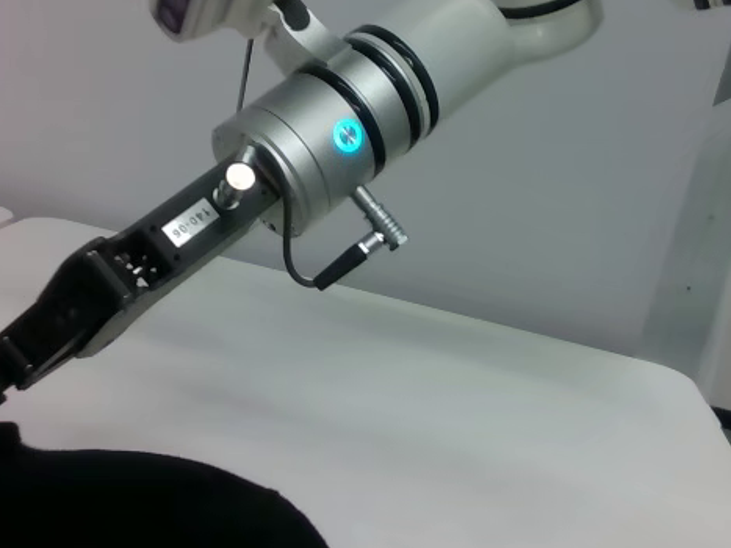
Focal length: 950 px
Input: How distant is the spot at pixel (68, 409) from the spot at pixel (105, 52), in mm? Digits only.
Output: 377
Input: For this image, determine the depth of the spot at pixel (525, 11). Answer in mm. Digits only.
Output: 486
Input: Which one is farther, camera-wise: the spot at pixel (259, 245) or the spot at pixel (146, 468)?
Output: spot at pixel (259, 245)
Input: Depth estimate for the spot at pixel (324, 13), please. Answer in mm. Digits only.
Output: 750
